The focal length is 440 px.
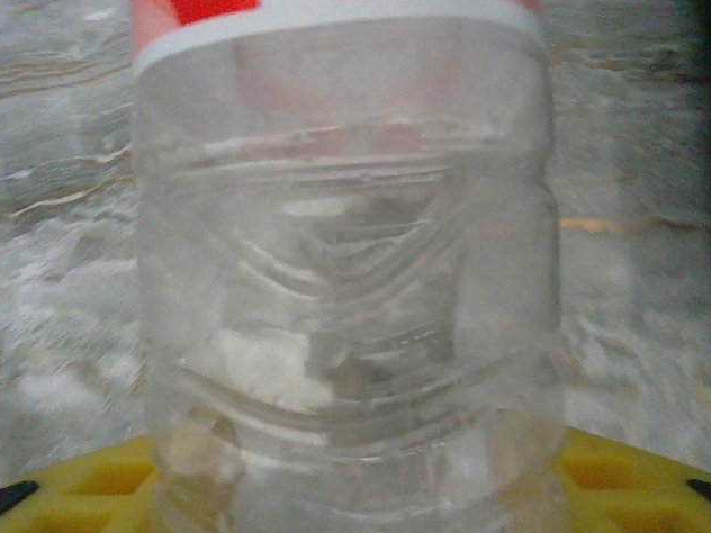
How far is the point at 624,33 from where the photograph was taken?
13.0cm

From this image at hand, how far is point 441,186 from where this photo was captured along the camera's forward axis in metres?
0.142

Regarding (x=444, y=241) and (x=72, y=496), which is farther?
(x=444, y=241)

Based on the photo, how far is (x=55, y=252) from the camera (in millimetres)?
173

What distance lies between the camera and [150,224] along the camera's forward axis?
0.536 feet

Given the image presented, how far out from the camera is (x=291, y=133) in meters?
0.153

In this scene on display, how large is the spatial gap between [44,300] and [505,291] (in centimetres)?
17.5

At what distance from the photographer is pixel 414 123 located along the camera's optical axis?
145 mm

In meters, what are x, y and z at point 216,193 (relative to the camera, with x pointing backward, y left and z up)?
(-0.157, 0.050, 0.026)

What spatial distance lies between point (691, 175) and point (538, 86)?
5.2cm

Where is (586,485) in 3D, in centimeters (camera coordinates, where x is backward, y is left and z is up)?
(-7.1, -3.8, -3.6)

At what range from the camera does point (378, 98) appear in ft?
0.484

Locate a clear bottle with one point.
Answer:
[342, 279]

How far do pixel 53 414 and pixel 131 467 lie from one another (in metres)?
0.136

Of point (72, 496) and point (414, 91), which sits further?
point (414, 91)

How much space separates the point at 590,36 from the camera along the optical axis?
0.132 meters

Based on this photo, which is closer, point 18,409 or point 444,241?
point 444,241
